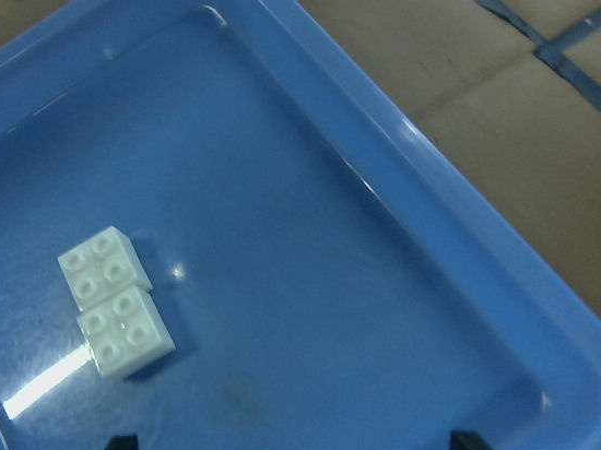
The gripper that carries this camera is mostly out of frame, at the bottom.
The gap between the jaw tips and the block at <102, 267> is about 13.0 centimeters.
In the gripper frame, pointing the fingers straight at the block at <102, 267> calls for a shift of 8.5 centimeters to the left and 4.9 centimeters up.
